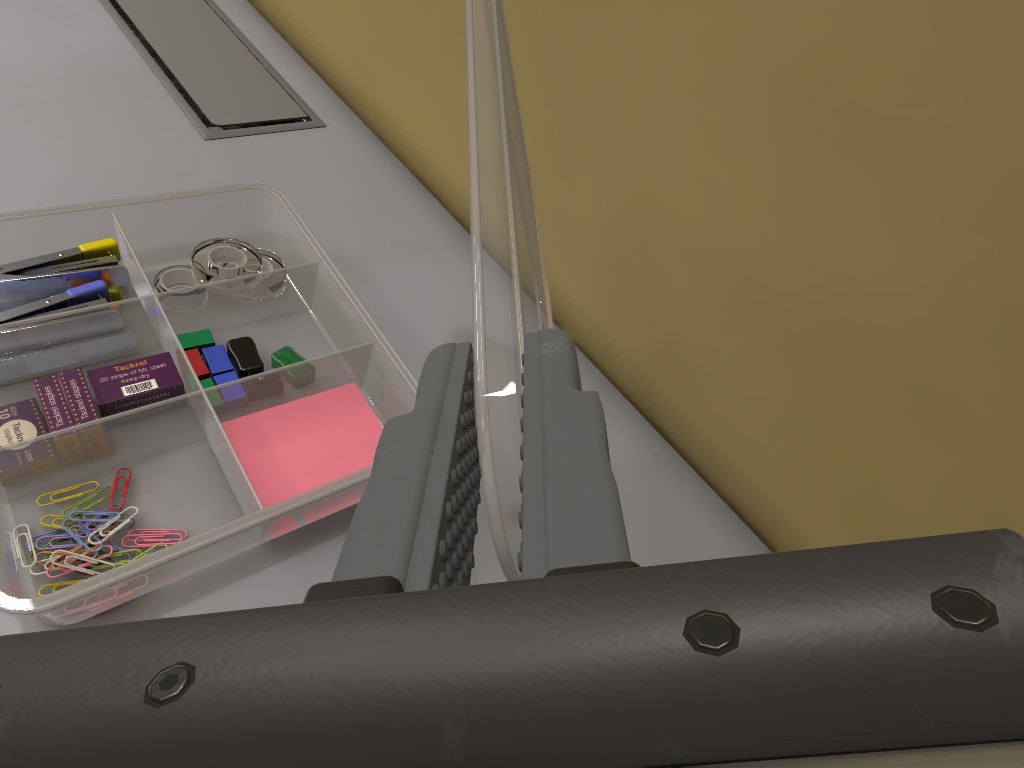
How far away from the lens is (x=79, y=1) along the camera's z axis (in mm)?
784

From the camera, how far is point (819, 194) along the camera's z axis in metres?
0.406

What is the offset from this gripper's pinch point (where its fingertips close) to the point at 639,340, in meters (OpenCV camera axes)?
(0.111, -0.035, 0.408)

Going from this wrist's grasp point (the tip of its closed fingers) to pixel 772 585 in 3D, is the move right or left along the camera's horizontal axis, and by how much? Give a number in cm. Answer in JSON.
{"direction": "right", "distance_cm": 2.5}

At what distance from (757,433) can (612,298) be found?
16.5 cm

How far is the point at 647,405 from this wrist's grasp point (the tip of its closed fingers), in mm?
444

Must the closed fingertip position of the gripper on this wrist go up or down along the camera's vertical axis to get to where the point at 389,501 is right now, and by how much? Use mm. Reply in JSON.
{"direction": "down", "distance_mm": 20}

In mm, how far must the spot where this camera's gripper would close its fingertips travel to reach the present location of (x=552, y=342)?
18

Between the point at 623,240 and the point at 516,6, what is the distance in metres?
0.214

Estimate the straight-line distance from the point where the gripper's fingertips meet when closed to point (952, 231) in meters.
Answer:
0.328

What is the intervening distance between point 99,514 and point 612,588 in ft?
1.379

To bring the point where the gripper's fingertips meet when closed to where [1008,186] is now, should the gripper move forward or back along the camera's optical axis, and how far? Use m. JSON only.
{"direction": "forward", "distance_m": 0.181}

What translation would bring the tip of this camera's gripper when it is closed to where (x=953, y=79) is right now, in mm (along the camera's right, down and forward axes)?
(228, -154, 183)

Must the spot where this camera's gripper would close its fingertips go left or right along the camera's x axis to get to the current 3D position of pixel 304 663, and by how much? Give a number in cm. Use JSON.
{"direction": "left", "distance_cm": 1.8}

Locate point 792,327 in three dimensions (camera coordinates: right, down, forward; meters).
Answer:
(0.192, -0.039, 0.449)

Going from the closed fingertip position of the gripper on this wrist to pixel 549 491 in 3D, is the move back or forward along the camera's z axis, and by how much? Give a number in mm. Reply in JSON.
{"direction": "back", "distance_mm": 57}

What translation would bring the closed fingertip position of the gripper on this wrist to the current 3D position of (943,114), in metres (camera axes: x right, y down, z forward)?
(0.228, -0.139, 0.191)

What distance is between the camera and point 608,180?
529mm

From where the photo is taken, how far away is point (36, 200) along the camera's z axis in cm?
55.6

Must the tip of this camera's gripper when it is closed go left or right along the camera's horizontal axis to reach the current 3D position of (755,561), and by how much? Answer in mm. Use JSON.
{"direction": "right", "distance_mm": 25}
